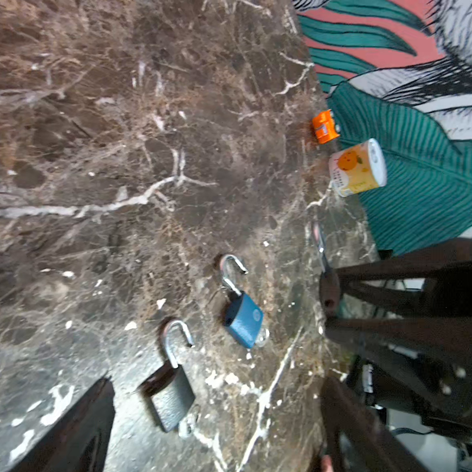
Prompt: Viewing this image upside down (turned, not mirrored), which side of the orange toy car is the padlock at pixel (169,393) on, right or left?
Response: right

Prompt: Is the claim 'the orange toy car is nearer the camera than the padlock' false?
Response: yes

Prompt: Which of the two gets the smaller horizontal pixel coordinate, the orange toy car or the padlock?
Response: the padlock

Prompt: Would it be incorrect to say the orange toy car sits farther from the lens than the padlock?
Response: no

